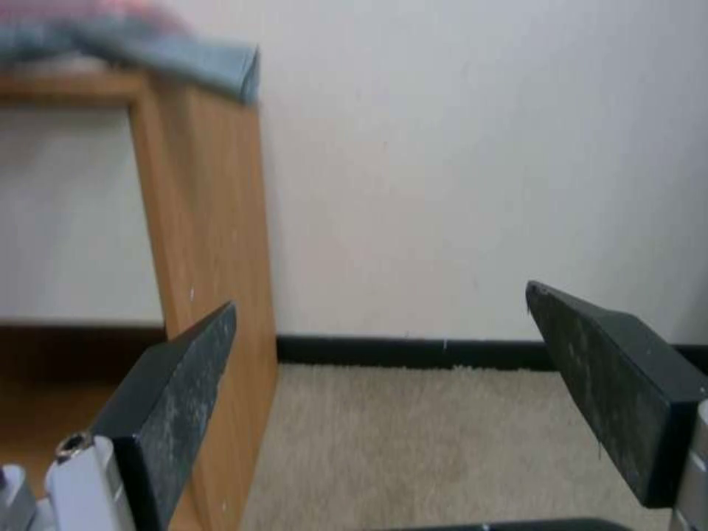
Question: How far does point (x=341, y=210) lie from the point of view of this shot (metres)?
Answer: 0.675 m.

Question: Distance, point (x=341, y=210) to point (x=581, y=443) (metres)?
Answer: 0.528 m.

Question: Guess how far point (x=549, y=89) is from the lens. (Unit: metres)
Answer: 0.611 m.

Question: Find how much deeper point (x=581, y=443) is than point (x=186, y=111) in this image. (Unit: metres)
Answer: 0.283 m.

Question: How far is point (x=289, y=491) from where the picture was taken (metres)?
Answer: 0.550 m.

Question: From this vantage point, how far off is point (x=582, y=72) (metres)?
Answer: 0.602 m.

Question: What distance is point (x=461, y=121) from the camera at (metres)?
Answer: 0.627 m.

